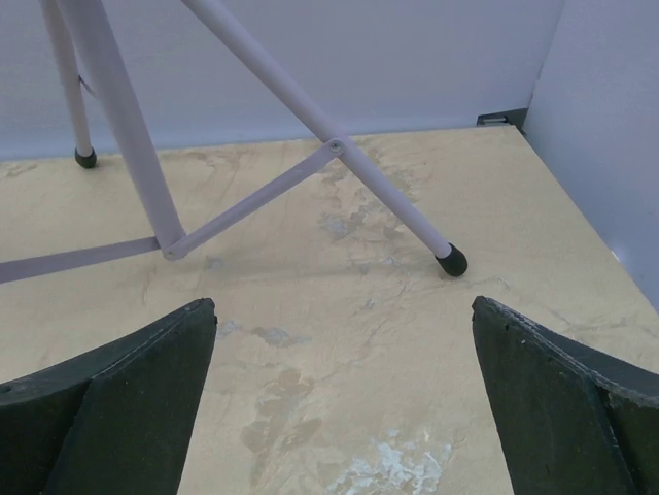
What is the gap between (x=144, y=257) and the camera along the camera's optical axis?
378 mm

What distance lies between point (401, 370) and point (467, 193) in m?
0.207

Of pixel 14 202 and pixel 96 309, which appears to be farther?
pixel 14 202

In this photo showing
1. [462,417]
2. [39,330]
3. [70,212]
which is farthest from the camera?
[70,212]

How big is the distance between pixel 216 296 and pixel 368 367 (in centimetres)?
12.9

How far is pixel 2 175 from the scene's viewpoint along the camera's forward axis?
18.33 inches

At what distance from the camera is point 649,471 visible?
0.062 meters

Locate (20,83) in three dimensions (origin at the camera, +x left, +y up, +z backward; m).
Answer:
(0.313, 0.166, -0.461)

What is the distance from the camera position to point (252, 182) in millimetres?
448

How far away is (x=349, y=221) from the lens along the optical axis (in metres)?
0.405

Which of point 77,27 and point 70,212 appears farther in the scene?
point 70,212

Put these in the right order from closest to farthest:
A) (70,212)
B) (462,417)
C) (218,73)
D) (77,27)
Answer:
(77,27) → (462,417) → (70,212) → (218,73)

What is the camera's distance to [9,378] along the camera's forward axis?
30.0 cm

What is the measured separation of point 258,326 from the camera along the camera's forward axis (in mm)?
325

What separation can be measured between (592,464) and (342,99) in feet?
1.594

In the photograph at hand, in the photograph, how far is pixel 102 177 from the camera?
459 millimetres

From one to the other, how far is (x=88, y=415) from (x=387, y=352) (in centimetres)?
24.9

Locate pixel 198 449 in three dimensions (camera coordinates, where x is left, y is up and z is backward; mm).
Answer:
(78, -119, -264)

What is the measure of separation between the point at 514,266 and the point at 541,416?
287 millimetres

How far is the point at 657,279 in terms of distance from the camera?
356 millimetres

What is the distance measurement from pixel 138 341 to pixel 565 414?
0.092 m

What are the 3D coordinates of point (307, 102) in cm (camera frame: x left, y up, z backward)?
(1.2, 8.1, -25.3)

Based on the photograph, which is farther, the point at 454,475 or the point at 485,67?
the point at 485,67
